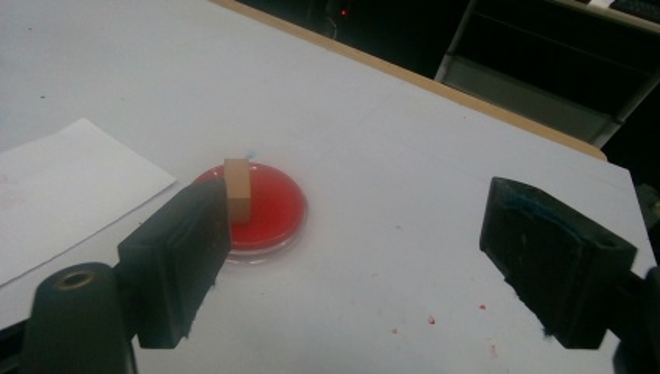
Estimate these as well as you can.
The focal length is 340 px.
is the surface at (620, 80) closer than 3000mm to the camera
Answer:
yes
Distance, the surface at (89, 36) to the surface at (484, 299), in millimeters? No need to be exact.
Answer:
465
Where along the depth axis is the surface at (600, 214), counting from the camera, in millimeters? No need to be exact.
Answer:
322
Give an estimate of the distance between the surface at (47, 36) and the surface at (600, 214). Use millimeters. No need to be exact.
Answer:
588
What distance is the surface at (484, 299) from the camera at, in millimeters? No need to be exact.
Answer:
218
4000mm — is the surface at (436, 49) closer than that to the camera?
Answer:
yes
What's the range from the camera to the surface at (497, 89), in millimeters? No need to be exact.
Answer:
1595
